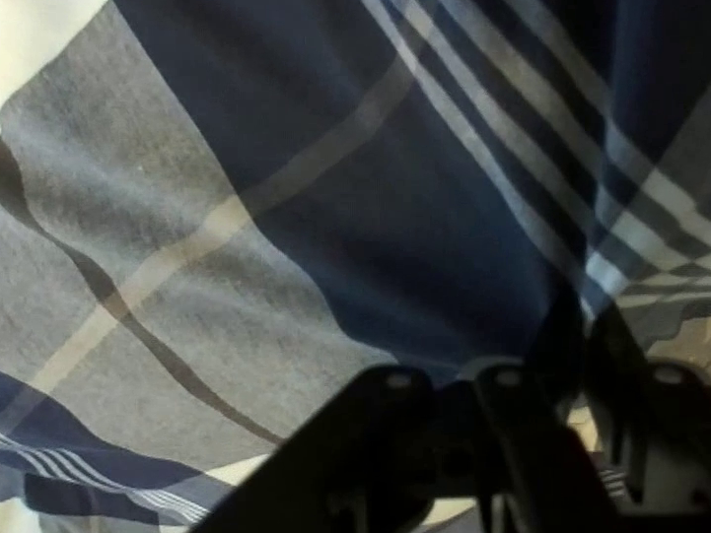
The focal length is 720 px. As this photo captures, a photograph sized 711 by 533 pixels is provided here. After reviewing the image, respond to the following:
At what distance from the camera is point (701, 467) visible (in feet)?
0.307

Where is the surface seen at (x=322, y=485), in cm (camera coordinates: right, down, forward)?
(-0.4, 3.0, 10.0)

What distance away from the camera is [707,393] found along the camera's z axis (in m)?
0.118

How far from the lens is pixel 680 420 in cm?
10.7

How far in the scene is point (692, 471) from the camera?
97mm

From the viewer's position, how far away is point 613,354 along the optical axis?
0.136 meters

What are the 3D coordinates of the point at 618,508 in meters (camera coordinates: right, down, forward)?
(0.033, 0.030, 0.087)

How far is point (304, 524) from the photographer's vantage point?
9.3 centimetres

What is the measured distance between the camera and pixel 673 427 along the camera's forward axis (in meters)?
0.106

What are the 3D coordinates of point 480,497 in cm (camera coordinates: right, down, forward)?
(1.9, 3.6, 11.1)

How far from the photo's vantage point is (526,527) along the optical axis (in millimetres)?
87

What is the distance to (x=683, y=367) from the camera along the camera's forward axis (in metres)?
0.125
